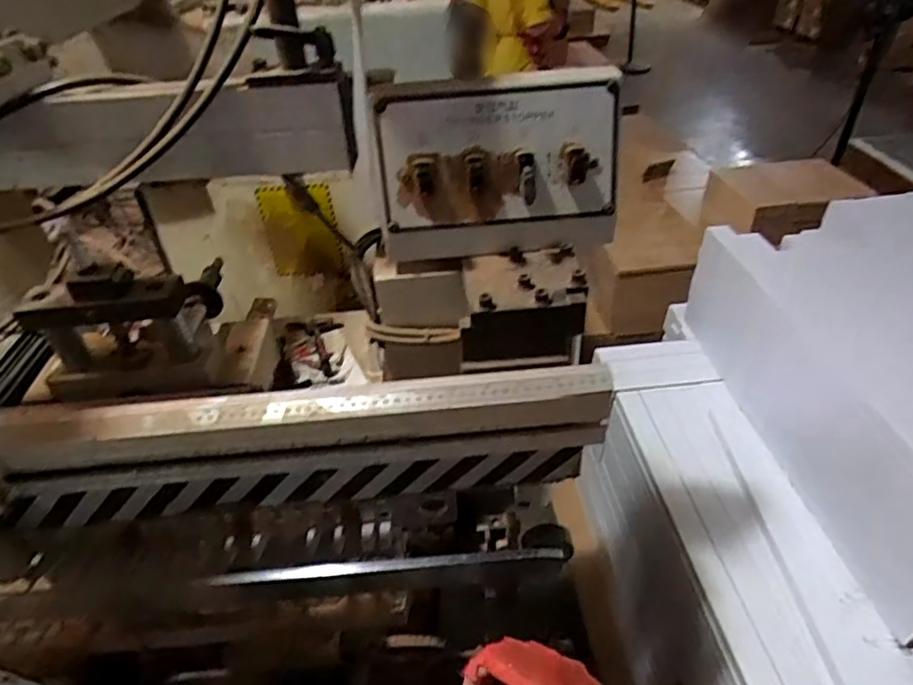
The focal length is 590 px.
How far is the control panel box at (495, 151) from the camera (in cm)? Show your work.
Edges: (372, 151), (619, 151)
Real size ≈ 23.2 cm
Apparent size = 619 - 372 = 247 px
Distance from the camera = focal length * real size / apparent size = 590 * 23.2 / 247 = 55.4 cm
